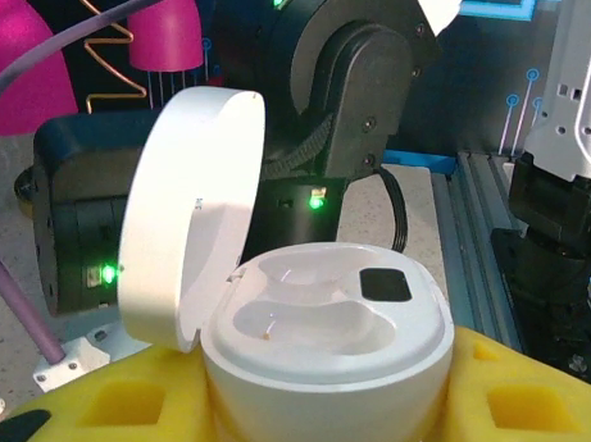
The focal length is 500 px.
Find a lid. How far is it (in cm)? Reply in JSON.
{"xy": [191, 195], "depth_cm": 6.5}
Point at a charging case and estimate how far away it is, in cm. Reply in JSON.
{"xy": [326, 338], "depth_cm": 6.9}
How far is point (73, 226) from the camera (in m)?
0.156
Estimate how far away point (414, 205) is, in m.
0.601
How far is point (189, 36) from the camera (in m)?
0.552
